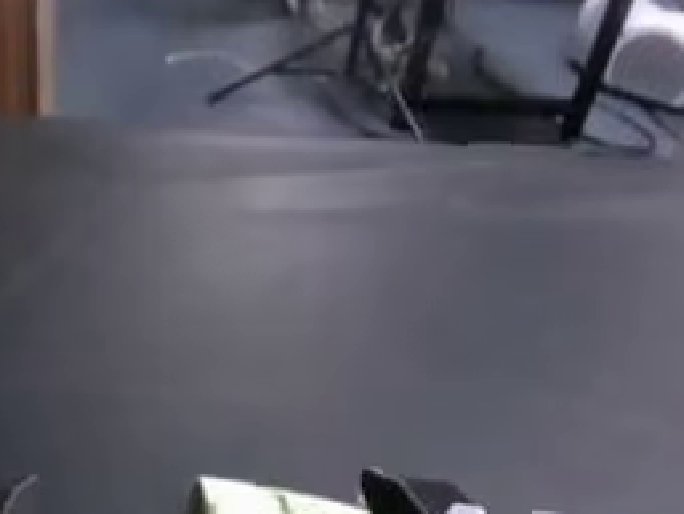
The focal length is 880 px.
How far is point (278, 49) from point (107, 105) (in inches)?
27.40

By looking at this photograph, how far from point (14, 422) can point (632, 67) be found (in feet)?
9.018

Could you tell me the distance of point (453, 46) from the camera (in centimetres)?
301.9

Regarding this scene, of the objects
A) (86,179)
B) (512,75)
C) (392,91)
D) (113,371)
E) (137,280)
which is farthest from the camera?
(512,75)

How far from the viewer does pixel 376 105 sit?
98.23 inches

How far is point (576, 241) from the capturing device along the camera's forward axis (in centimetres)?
42.3

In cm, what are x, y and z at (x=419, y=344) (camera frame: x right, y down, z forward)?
(2.7, 3.3, 33.5)

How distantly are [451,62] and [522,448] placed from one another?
2.690 m

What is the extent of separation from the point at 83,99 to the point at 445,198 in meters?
1.982

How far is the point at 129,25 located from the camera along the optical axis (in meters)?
2.712

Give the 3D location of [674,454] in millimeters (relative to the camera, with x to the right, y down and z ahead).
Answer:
(110, 67, 318)

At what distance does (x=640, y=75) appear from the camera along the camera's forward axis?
2779 mm

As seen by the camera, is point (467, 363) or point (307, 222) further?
point (307, 222)

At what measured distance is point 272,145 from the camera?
1.437 feet

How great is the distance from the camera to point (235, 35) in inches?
109.94

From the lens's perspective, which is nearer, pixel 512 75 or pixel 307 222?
pixel 307 222

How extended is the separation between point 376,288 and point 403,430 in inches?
3.05

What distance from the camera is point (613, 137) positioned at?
259.5 cm

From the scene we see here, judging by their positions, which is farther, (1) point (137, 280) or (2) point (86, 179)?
(2) point (86, 179)

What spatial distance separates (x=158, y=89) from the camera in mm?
2358

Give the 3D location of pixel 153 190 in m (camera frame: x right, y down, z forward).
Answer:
(-0.084, -0.029, 0.380)

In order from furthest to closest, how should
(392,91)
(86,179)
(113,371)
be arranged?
1. (392,91)
2. (86,179)
3. (113,371)

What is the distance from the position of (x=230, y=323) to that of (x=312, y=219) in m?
0.086
